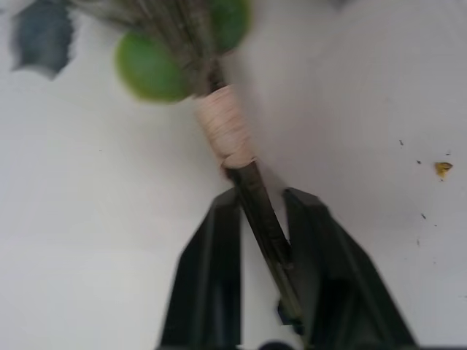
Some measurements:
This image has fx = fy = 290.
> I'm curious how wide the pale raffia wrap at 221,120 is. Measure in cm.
1.3 cm or so.
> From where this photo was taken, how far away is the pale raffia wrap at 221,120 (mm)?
Approximately 90 mm.
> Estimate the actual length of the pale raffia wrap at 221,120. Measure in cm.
It measures roughly 2.4 cm.
